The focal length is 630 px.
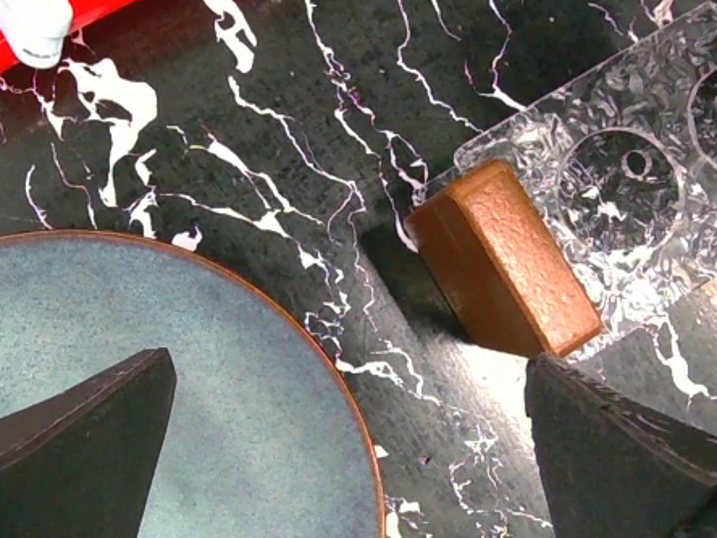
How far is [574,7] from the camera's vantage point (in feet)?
0.88

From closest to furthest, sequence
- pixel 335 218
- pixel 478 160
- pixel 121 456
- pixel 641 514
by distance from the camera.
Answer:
pixel 641 514, pixel 121 456, pixel 478 160, pixel 335 218

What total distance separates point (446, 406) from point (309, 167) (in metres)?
0.11

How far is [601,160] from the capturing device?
190 millimetres

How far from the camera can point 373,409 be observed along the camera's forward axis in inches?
9.79

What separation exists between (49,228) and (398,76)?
0.15 meters

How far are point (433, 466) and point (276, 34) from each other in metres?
0.18

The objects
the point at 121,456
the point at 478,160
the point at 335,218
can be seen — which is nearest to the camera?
the point at 121,456

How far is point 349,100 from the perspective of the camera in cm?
25.4

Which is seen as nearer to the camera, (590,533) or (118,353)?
(590,533)

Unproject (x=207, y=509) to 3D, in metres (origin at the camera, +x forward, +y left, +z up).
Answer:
(0.231, 0.056, -0.090)

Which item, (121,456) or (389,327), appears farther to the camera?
(389,327)

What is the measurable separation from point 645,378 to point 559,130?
13.0 cm

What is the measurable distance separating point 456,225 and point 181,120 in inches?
4.79

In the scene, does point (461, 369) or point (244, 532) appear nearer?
point (244, 532)

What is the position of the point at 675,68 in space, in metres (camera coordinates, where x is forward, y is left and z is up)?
(0.193, -0.097, 0.061)

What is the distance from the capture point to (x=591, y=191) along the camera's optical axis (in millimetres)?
189

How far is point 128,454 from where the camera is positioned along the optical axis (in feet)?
0.40

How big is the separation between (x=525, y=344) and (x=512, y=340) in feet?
0.03

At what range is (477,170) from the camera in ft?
0.59

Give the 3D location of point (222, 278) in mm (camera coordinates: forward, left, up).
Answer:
(217, 47, -3)

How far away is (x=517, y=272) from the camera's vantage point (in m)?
0.18

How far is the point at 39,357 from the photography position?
0.22 meters
